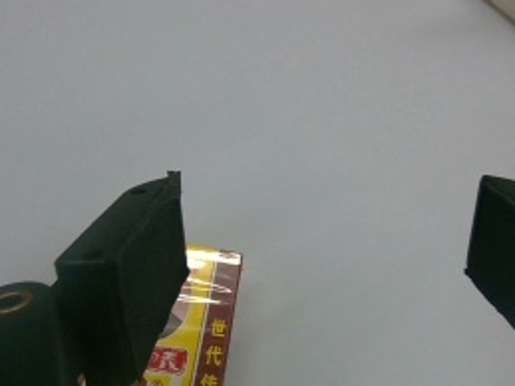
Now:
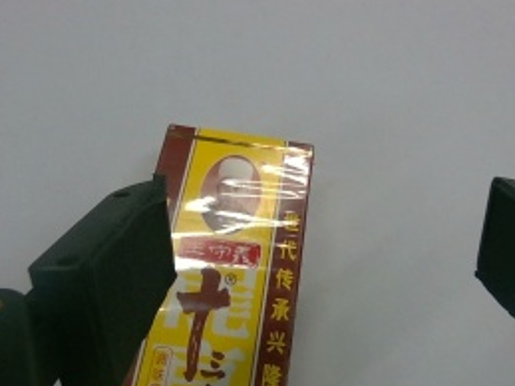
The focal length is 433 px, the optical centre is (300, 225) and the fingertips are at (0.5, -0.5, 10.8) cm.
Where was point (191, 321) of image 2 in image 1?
out of view
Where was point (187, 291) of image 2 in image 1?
out of view
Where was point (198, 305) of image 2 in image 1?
out of view
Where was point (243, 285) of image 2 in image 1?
out of view
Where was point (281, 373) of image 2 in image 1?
out of view
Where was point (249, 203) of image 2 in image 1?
[179, 310]
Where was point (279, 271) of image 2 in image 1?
[204, 377]
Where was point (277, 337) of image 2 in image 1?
out of view
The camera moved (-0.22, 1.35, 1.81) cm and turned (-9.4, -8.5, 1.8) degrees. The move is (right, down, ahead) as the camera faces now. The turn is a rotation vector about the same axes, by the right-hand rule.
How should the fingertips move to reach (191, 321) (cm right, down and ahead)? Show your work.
Match in image 1: out of view, so can't triangulate
Depth ≈ 13.9 cm
Right of the camera = (x − centre x) × depth / focal length = (191 − 300) × 13.9 / 433 = -3.5 cm
Down from the camera = (y − centre y) × depth / focal length = (321 − 225) × 13.9 / 433 = 3.1 cm
From the fingertips = (right, down, depth) − fingertips = (-3.5, 3.1, 13.9) − (0.5, -0.5, 10.8) = (-4.0, 3.6, 3.1) cm
Between the fingers? no
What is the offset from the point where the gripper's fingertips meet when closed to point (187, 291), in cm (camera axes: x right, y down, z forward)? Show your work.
Match in image 1: out of view, so can't triangulate
Depth ≈ 14.3 cm
Right of the camera = (x − centre x) × depth / focal length = (187 − 300) × 14.3 / 433 = -3.7 cm
Down from the camera = (y − centre y) × depth / focal length = (291 − 225) × 14.3 / 433 = 2.2 cm
From the fingertips = (right, down, depth) − fingertips = (-3.7, 2.2, 14.3) − (0.5, -0.5, 10.8) = (-4.2, 2.7, 3.5) cm
Between the fingers? no
